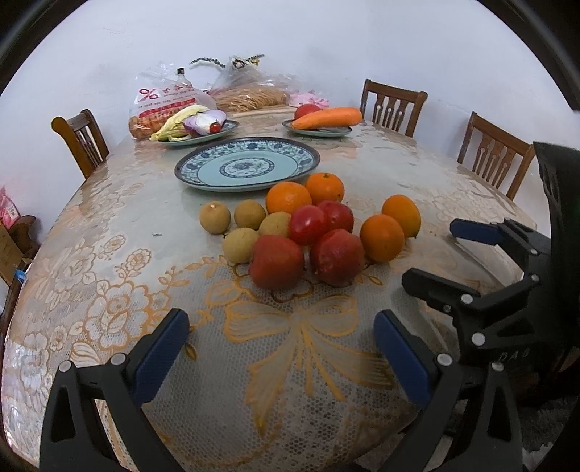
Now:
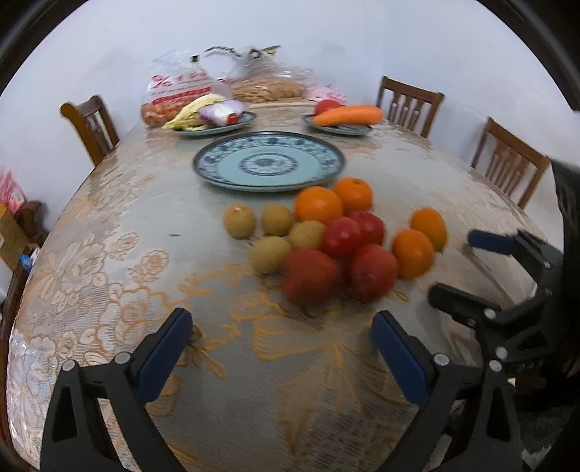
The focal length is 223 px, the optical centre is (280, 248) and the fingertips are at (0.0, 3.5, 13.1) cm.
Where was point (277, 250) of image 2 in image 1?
[246, 239]
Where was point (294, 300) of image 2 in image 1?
[261, 284]
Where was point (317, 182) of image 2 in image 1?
[290, 179]
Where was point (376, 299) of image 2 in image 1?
[347, 283]
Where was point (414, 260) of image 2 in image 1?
[382, 242]
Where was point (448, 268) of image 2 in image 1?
[424, 253]
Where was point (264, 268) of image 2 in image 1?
[236, 257]
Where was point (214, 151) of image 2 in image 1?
[196, 158]
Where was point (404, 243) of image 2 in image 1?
[371, 227]
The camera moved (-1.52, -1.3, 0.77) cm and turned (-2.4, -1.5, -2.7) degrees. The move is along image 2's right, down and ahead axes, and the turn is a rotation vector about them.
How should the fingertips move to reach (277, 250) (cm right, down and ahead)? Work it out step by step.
Same point in image 1: (246, 239)
Lens distortion: small
Without the rotation = (246, 239) rotated by (2.4, 1.5, 2.7) degrees = (253, 228)
Disparity in x = 253 - 277 = -24 px
Pixels from centre = 253 - 280 = -27 px
Depth = (focal length × move right - pixels from centre × move ahead) / disparity = (223 × (-1.52) - (-27) × 0.77) / (-24) = (-338.96 - (-20.79)) / (-24) = -318.17 / (-24) = 13.3 cm
Right of the camera = (x - centre x) × depth / focal length = (277 - 280) × 13.3 / 223 = -0.2 cm
Down from the camera = (y - centre y) × depth / focal length = (250 - 248) × 13.3 / 223 = 0.1 cm
Offset = (right, down, depth) - fingertips = (-0.2, 0.1, 13.3) - (0.0, 3.5, 13.1) = (-0.2, -3.4, 0.2) cm
If I closed now, would that point be between the fingertips? no
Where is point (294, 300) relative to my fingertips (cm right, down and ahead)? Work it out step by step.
Same point in image 1: (261, 284)
Lens distortion: small
Without the rotation = (261, 284) rotated by (2.4, 1.5, 2.7) degrees = (266, 274)
Disparity in x = 266 - 294 = -28 px
Pixels from centre = 266 - 280 = -14 px
Depth = (focal length × move right - pixels from centre × move ahead) / disparity = (223 × (-1.52) - (-14) × 0.77) / (-28) = (-338.96 - (-10.78)) / (-28) = -328.18 / (-28) = 11.7 cm
Right of the camera = (x - centre x) × depth / focal length = (294 - 280) × 11.7 / 223 = 0.7 cm
Down from the camera = (y - centre y) × depth / focal length = (300 - 248) × 11.7 / 223 = 2.7 cm
Offset = (right, down, depth) - fingertips = (0.7, 2.7, 11.7) - (0.0, 3.5, 13.1) = (0.7, -0.8, -1.4) cm
If I closed now, would that point be between the fingertips? maybe
